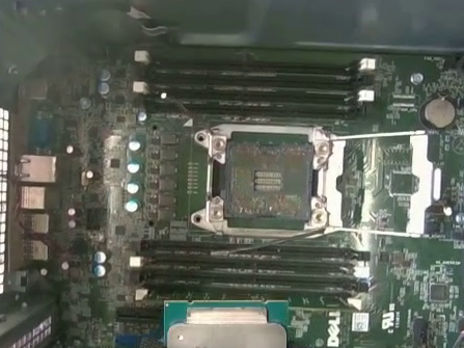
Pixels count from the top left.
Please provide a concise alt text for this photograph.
An overhead view of a green computer motherboard with an open processor socket between two groups of dark memory slots.
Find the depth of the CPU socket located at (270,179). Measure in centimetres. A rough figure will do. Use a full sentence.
The depth at the CPU socket located at (270,179) is 28 cm.
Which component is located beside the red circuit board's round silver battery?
The circuit board with the round silver battery is green, not red.
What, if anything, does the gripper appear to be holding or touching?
A green-edged board with a metal plate appears near the gripper's position, but no grip is clearly visible.
